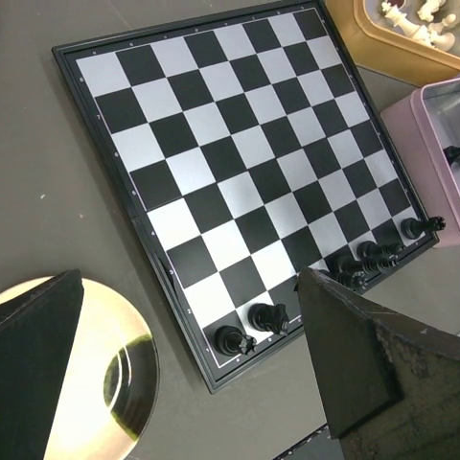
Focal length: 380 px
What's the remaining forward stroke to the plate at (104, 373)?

Roughly 2.1cm.

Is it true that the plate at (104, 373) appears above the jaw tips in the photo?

No.

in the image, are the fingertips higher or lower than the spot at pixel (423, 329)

Higher.

